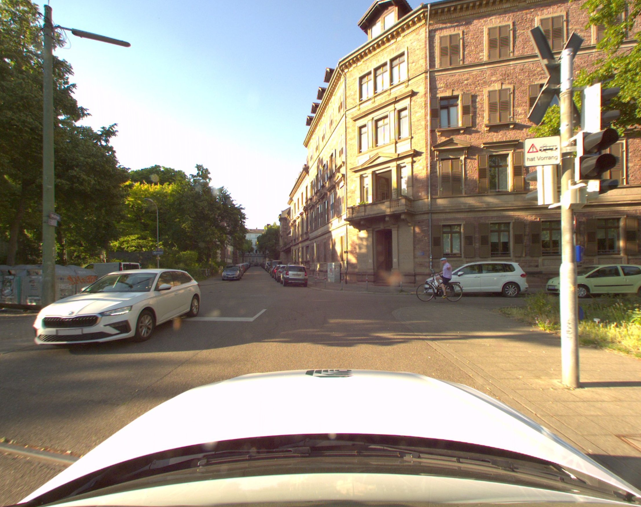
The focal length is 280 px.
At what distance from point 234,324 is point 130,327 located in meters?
2.00

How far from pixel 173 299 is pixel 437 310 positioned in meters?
7.16

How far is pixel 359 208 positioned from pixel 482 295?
32.8ft

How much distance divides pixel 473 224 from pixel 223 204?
28.2 m

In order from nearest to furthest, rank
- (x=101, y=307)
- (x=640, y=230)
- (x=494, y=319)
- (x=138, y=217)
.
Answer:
(x=101, y=307), (x=494, y=319), (x=640, y=230), (x=138, y=217)

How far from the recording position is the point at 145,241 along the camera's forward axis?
44.6 m

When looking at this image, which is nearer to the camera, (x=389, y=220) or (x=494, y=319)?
(x=494, y=319)

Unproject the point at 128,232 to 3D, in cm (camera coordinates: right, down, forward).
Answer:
(-3074, -336, 4563)

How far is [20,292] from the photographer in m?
9.90

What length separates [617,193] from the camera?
1504 centimetres

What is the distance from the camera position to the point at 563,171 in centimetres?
347

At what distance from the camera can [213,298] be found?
11.5 m

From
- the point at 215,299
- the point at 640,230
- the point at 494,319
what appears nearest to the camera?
the point at 494,319

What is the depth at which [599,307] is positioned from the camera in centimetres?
645

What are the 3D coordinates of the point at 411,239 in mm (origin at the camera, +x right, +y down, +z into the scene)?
(5803, -833, 17778)

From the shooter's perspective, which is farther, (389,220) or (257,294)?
(389,220)

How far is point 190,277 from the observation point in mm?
8137

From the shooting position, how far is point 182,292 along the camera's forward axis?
7408 millimetres

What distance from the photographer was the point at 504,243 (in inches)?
847

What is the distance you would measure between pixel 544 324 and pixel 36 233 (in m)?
45.6

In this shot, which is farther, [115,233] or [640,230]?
[115,233]

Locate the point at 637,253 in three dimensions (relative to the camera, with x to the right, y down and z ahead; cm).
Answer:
(1694, 0, 1472)

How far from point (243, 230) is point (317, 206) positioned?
12.2 metres
